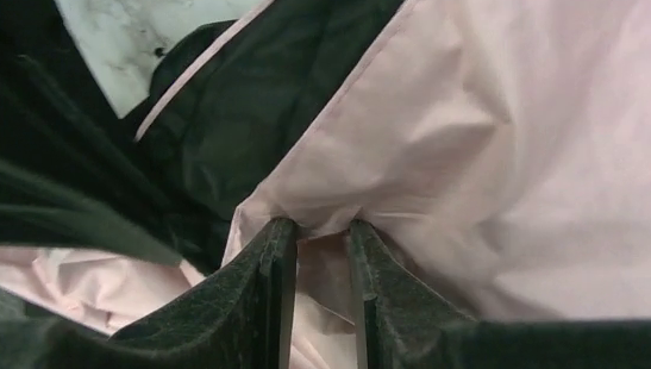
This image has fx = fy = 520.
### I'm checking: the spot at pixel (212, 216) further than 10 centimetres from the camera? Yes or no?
Yes.

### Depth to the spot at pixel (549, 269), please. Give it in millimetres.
About 150 millimetres from the camera.

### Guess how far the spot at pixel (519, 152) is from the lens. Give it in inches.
The spot at pixel (519, 152) sits about 5.6 inches away.

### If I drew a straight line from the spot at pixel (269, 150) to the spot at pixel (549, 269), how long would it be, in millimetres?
Around 89 millimetres.

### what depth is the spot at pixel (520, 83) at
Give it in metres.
Approximately 0.137 metres.

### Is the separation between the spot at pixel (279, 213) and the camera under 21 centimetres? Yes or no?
Yes.

